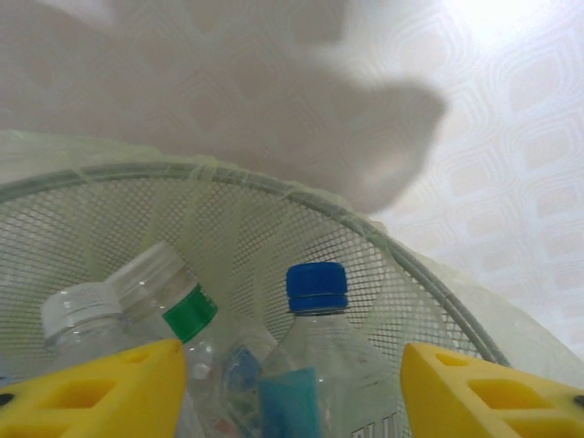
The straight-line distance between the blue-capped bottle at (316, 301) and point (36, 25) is 252 mm.
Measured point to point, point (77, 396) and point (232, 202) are 131 mm apart.
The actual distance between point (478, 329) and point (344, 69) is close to 158 mm.
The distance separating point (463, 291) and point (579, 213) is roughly 168 mm.
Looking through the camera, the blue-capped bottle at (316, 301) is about 169 mm away.
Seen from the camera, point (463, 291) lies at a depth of 154 mm.
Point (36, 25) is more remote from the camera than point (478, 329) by 89 mm.
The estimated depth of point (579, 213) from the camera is 253 mm.
